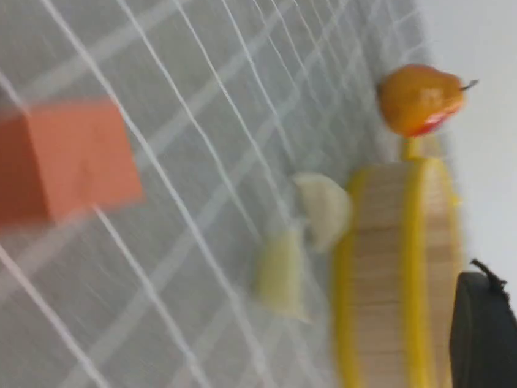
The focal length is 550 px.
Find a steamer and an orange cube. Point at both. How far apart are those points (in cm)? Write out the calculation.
Steamer: pixel (392, 266), depth: about 38.7 cm
Orange cube: pixel (34, 161), depth: about 14.1 cm
Offset in the image plane: about 13.7 cm
Depth offset = 38.7 - 14.1 = 24.6 cm
Straight-line distance = sqrt(offset in the image plane^2 + depth offset^2) = sqrt(13.7^2 + 24.6^2) = 28.2 cm
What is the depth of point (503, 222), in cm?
89.2
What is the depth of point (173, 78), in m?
0.270
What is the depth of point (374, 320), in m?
0.384
